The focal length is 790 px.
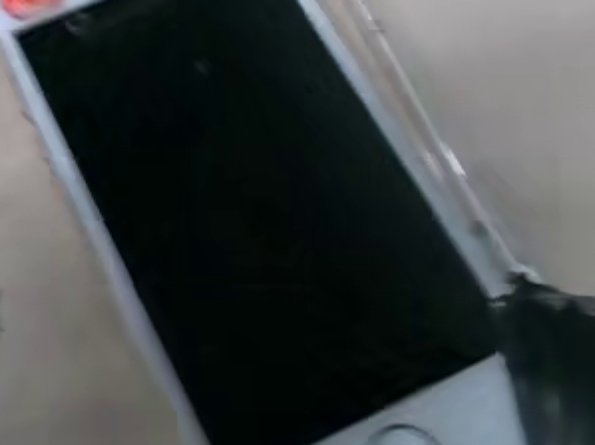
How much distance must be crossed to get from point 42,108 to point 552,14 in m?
0.105

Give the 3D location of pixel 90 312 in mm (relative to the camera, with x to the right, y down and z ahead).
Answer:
(-36, 16, 135)

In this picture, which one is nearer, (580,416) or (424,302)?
(580,416)

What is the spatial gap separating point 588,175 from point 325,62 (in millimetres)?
53

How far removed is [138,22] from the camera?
15.7 centimetres

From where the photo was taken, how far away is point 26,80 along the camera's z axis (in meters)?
0.150

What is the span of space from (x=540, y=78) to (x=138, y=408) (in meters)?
0.102

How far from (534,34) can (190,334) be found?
9.5 centimetres

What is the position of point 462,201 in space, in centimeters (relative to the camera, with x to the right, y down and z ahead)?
(2.9, -0.4, 15.1)

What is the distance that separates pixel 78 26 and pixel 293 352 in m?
0.079

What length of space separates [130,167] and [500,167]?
0.227 feet

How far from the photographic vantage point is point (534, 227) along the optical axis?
0.496 ft

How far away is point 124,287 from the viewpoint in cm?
13.3

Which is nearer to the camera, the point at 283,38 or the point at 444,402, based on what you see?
the point at 444,402

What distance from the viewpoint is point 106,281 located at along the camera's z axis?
0.138 meters

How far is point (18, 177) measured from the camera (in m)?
0.147

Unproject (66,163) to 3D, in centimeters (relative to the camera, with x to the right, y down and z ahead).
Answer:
(-4.3, -1.1, 14.3)

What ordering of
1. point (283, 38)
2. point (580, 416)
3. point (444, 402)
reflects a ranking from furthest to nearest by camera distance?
point (283, 38), point (444, 402), point (580, 416)

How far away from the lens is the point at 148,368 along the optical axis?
5.07 inches

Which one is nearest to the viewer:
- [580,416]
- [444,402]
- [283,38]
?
[580,416]

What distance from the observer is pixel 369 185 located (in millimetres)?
146

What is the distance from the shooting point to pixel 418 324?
0.134m
